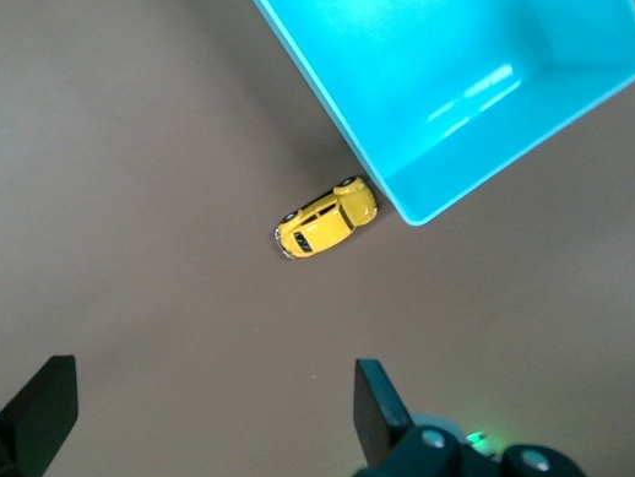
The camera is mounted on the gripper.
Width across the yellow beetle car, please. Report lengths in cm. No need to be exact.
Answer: roughly 5 cm
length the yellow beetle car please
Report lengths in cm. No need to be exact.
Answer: roughly 11 cm
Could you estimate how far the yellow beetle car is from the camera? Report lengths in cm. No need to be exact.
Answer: roughly 47 cm
